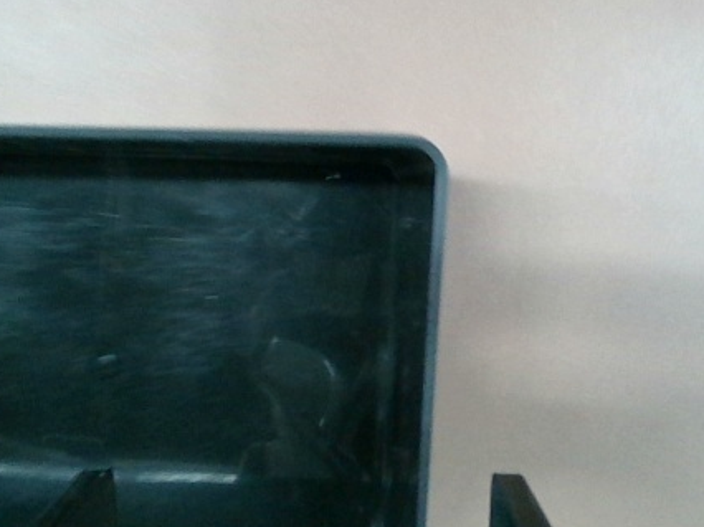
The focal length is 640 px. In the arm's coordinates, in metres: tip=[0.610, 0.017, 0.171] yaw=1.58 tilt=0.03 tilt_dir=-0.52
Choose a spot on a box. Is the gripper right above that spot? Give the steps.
Box: pixel (116, 304)
Where the gripper would land: (330, 332)
Offset right in the image ≈ -0.108 m
Offset up in the image ≈ 0.015 m
Image right, in the arm's axes = (cos(yaw), sin(yaw)) = (cos(1.58), sin(1.58)) = (-0.009, 1.000)
Image up, in the arm's axes = (-sin(yaw), cos(yaw)) = (-1.000, -0.009)
Move = offset right · image right + offset up · image up = -0.108 · (-0.009, 1.000) + 0.015 · (-1.000, -0.009) = (-0.014, -0.108) m
Target = tip + move = (0.610, 0.017) + (-0.014, -0.108) = (0.596, -0.091) m
Distance to move = √((-0.014)² + (-0.108)²) = 0.109 m
Lined up (within 0.02 m)? 0.109 ≥ 0.02, so no
